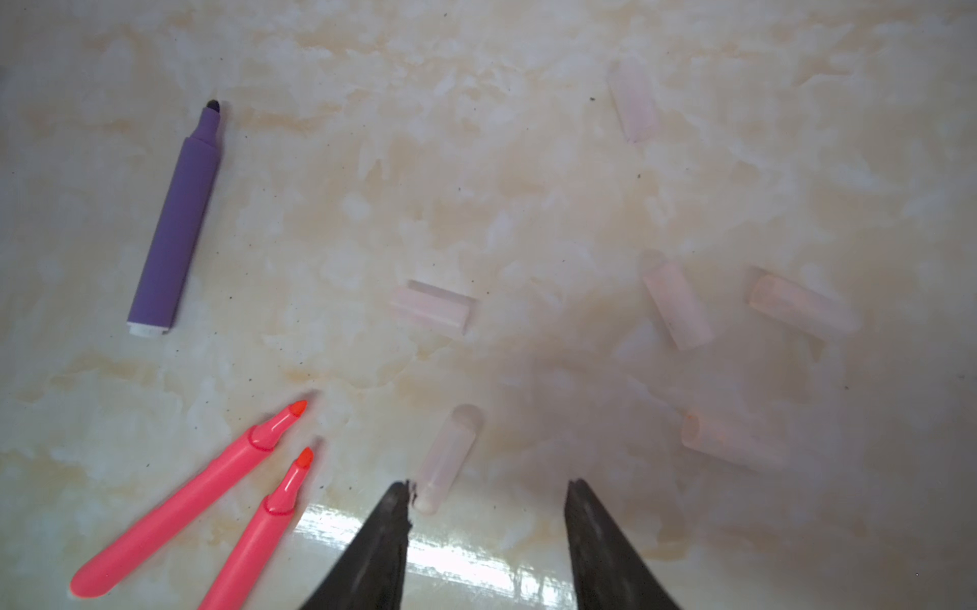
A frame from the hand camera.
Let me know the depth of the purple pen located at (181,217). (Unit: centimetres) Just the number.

17.6

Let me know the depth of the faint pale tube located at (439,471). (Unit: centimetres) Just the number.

15.7

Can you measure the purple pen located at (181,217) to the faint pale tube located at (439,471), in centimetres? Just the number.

17.9

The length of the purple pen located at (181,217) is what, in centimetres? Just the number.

12.3

